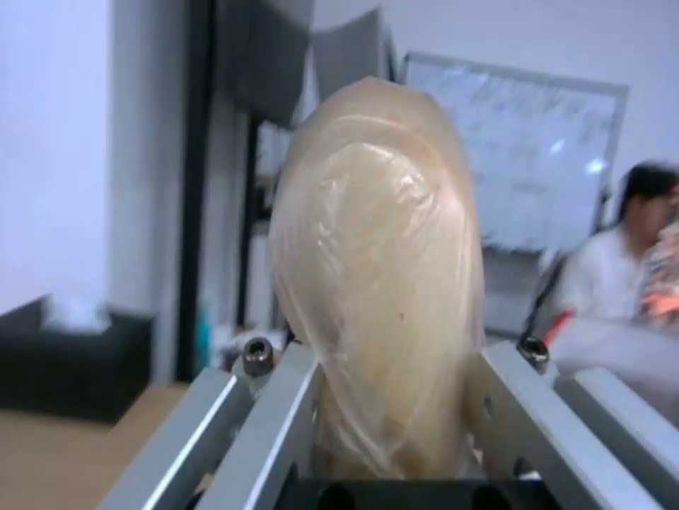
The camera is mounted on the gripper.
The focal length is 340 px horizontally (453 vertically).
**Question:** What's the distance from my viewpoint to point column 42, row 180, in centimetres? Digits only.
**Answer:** 59.0

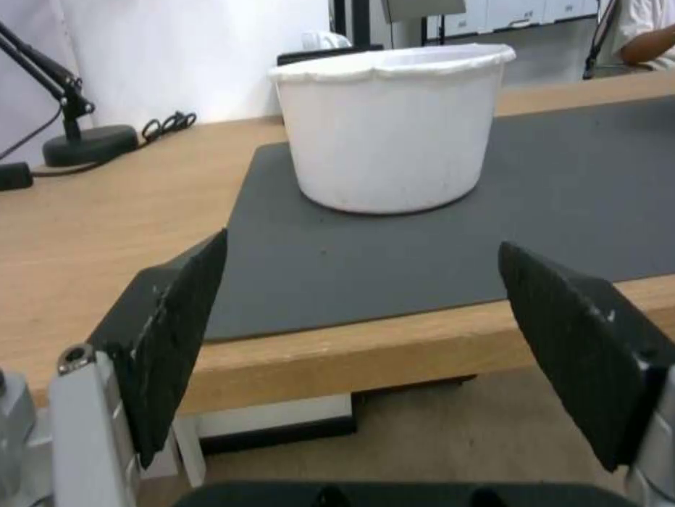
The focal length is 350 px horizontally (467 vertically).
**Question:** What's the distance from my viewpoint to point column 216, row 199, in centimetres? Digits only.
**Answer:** 40.5

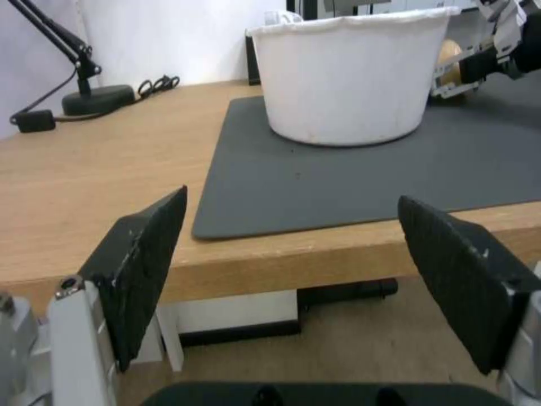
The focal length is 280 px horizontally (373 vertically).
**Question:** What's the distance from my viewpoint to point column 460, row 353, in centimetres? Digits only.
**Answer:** 101.0

